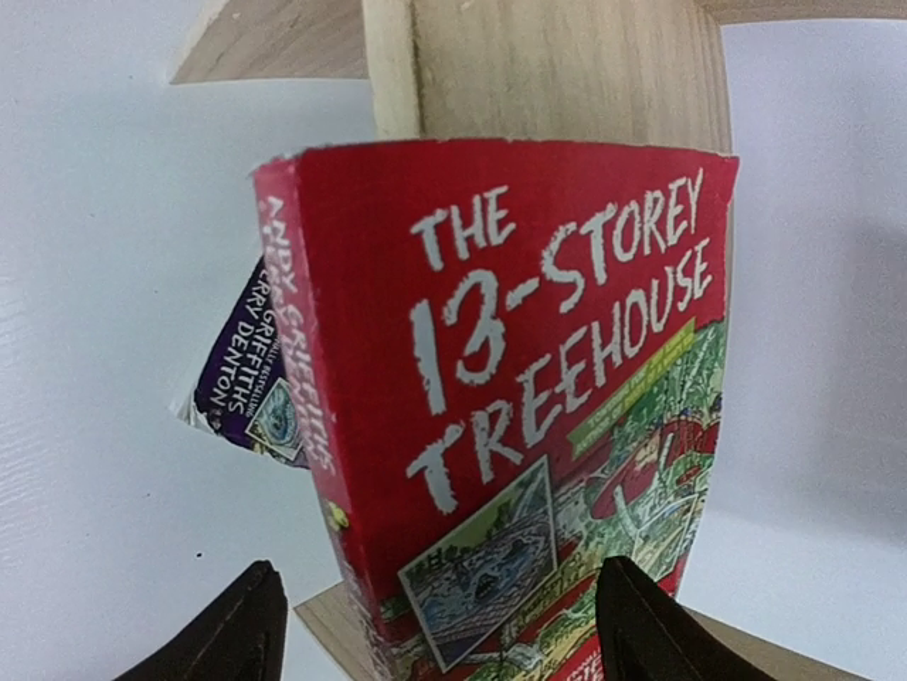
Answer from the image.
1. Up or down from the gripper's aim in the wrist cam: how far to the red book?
61mm up.
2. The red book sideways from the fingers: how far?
9mm to the right.
